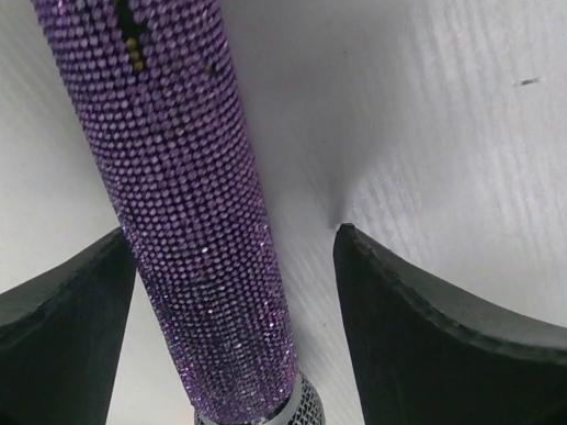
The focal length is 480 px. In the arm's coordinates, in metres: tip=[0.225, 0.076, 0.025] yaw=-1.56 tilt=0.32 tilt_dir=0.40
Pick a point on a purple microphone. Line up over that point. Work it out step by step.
Purple microphone: at (169, 129)
Going straight down, the gripper lands at: (234, 233)
Offset right in the picture ≈ -0.011 m
Offset up in the picture ≈ 0.047 m
Picture right, in the arm's axes = (cos(yaw), sin(yaw)) = (cos(-1.56), sin(-1.56)) = (0.011, -1.000)
Picture up, in the arm's axes = (-sin(yaw), cos(yaw)) = (1.000, 0.011)
Move = offset right × picture right + offset up × picture up = -0.011 × (0.011, -1.000) + 0.047 × (1.000, 0.011) = (0.047, 0.012) m
New position = tip + move = (0.225, 0.076) + (0.047, 0.012) = (0.272, 0.088) m
Length of the move = √(0.047² + 0.012²) = 0.049 m
Lined up before the move (within 0.02 m)? 0.049 ≥ 0.02, so no
